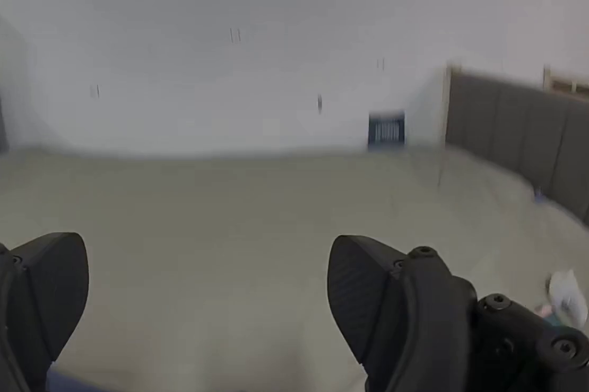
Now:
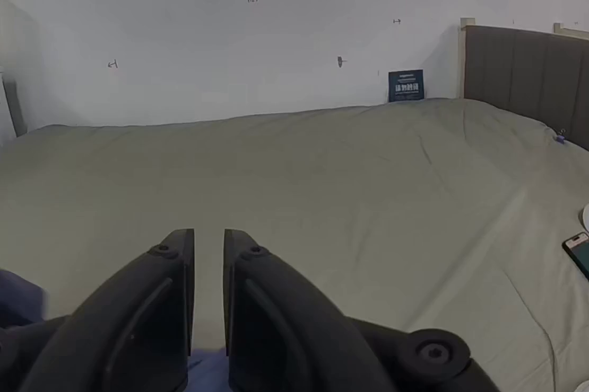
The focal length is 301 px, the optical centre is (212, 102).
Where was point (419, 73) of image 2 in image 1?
[401, 117]
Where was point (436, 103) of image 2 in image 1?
[415, 151]
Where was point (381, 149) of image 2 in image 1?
[350, 200]
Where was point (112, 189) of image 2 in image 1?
[78, 222]
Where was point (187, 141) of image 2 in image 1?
[159, 176]
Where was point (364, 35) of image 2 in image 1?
[347, 77]
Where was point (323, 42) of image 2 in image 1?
[304, 82]
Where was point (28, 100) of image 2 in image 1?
[11, 117]
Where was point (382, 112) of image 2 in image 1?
[360, 157]
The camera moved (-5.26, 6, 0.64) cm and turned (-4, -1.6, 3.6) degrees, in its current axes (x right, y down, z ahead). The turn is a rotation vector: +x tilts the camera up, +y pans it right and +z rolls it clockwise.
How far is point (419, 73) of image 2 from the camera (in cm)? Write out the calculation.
In image 1: (401, 117)
Lens distortion: too large to triangulate
Depth ≈ 112.7 cm
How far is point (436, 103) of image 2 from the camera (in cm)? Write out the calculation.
In image 1: (415, 151)
Lens distortion: too large to triangulate
Depth ≈ 100.1 cm
